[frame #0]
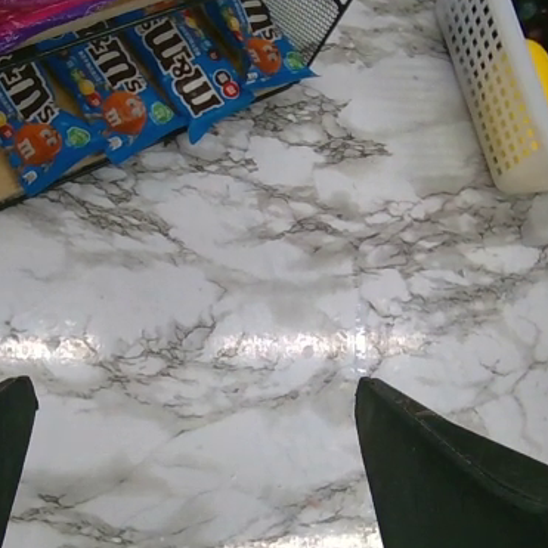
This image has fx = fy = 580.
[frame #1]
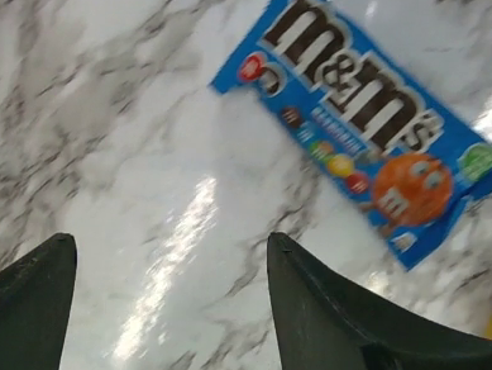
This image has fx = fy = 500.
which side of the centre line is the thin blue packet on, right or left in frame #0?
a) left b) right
a
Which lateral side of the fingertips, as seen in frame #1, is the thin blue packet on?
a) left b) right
b
